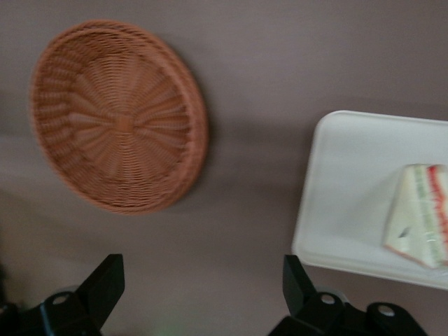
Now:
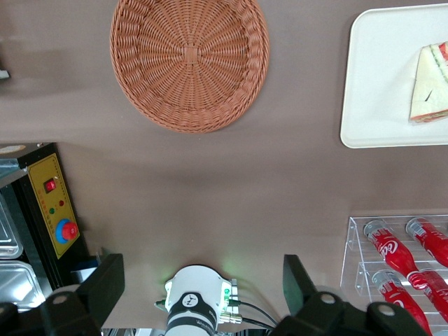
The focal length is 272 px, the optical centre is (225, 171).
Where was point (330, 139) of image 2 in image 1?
[282, 246]
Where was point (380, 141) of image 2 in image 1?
[343, 261]
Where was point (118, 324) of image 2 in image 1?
out of view
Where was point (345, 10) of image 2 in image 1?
[312, 105]
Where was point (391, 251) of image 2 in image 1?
out of view
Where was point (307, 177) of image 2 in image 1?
[251, 281]
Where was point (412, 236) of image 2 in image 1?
out of view
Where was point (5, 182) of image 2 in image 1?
out of view
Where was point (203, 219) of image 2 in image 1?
[130, 297]
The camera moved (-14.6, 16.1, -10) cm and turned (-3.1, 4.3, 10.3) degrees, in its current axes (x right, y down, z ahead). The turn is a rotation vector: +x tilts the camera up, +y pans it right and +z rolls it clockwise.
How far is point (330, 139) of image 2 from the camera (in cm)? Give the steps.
In image 1: (282, 246)
Lens distortion: small
Without the rotation = (282, 246) rotated by (3.1, -4.3, -10.3) degrees = (271, 220)
Disparity in y = 220 − 139 = 81 px
Pixels from centre = 220 − 171 = 49 px
Depth = (focal length × move down − pixels from centre × move ahead) ÷ disparity = (272 × 16.1 − 49 × (-10)) ÷ 81 = (4379.2 − (-490)) ÷ 81 = 4869.2 ÷ 81 = 60.1 cm
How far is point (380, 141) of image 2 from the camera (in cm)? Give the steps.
In image 1: (343, 261)
Lens distortion: small
Without the rotation = (343, 261) rotated by (3.1, -4.3, -10.3) degrees = (330, 223)
Disparity in y = 223 − 141 = 82 px
Pixels from centre = 223 − 171 = 52 px
Depth = (focal length × move down − pixels from centre × move ahead) ÷ disparity = (272 × 16.1 − 52 × (-10)) ÷ 82 = (4379.2 − (-520)) ÷ 82 = 4899.2 ÷ 82 = 59.7 cm
